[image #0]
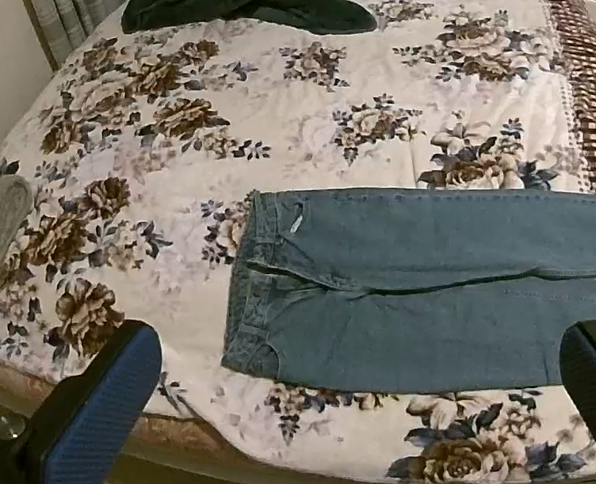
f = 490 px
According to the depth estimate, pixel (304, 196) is 99 cm from the camera.
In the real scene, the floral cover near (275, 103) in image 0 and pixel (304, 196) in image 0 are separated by 32 cm, point to point.
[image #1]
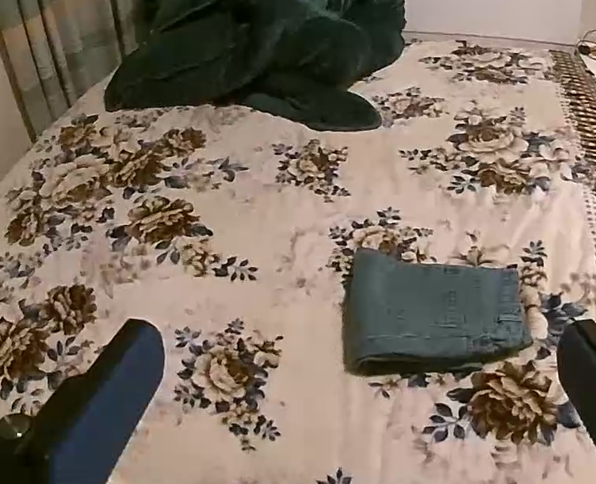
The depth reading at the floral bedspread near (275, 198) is 110 cm.
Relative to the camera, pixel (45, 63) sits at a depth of 151 cm.
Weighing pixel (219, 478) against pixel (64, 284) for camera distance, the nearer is pixel (219, 478).
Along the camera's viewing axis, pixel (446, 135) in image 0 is 101 cm out.
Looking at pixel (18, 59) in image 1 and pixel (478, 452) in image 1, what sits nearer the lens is pixel (478, 452) in image 1.
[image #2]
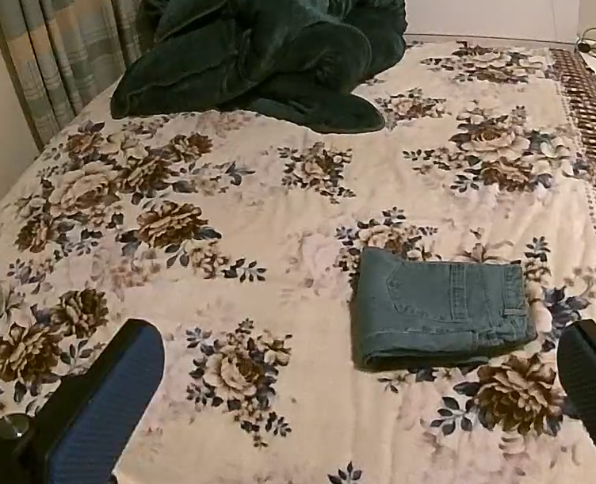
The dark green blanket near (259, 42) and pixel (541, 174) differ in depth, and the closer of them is pixel (541, 174).
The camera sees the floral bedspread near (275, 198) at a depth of 113 cm.
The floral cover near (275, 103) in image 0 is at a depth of 118 cm.
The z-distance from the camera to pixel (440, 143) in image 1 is 119 cm.
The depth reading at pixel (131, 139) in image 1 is 134 cm.
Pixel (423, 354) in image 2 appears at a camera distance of 77 cm.
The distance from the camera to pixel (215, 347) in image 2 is 87 cm.
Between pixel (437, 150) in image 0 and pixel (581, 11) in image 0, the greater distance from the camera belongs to pixel (581, 11) in image 0.
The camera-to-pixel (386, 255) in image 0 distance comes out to 88 cm.
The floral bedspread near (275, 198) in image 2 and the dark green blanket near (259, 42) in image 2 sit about 52 cm from each other.
